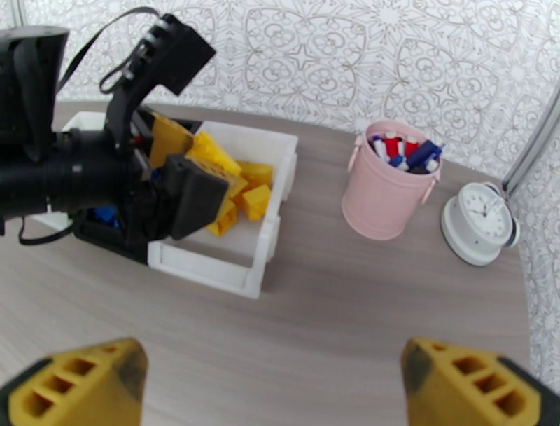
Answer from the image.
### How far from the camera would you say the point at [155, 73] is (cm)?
15.0 cm

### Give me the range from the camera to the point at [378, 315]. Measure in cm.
29.1 cm

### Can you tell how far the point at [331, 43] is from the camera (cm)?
38.6 cm

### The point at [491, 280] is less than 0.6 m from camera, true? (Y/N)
Y

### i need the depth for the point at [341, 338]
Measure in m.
0.276 m

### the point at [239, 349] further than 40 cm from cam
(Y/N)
N

